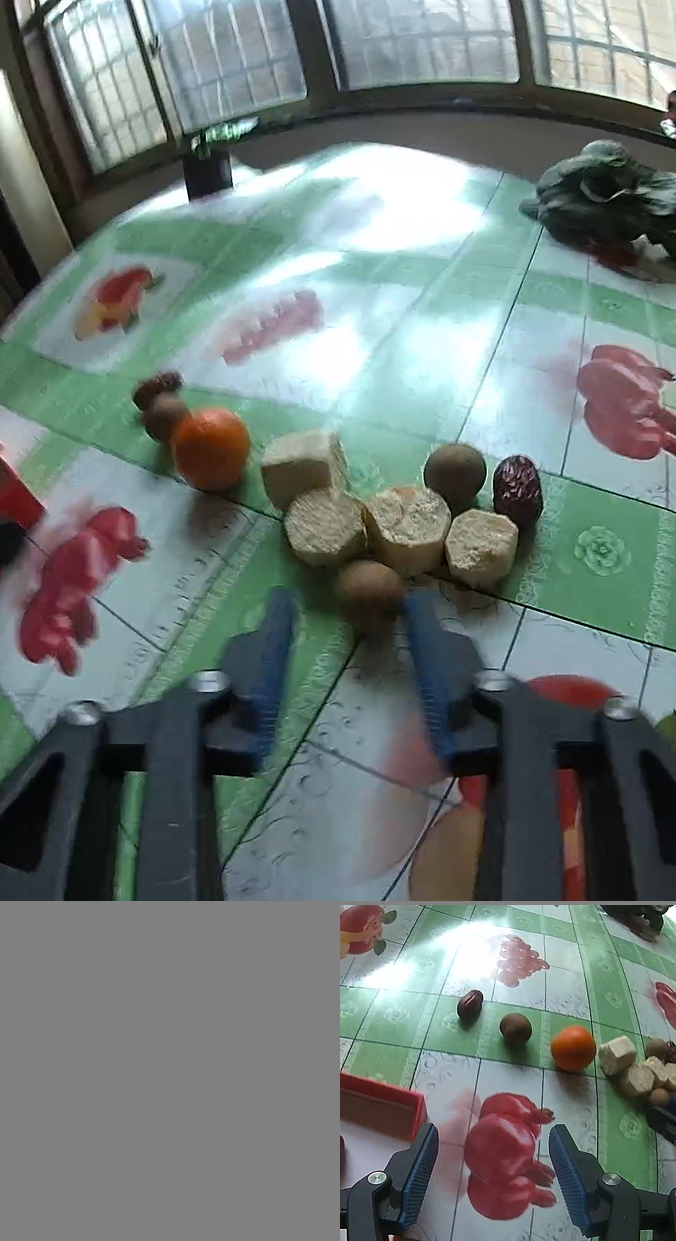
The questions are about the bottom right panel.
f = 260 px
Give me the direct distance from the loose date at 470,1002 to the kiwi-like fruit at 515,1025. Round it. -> 4 cm
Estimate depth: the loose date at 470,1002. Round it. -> 20 cm
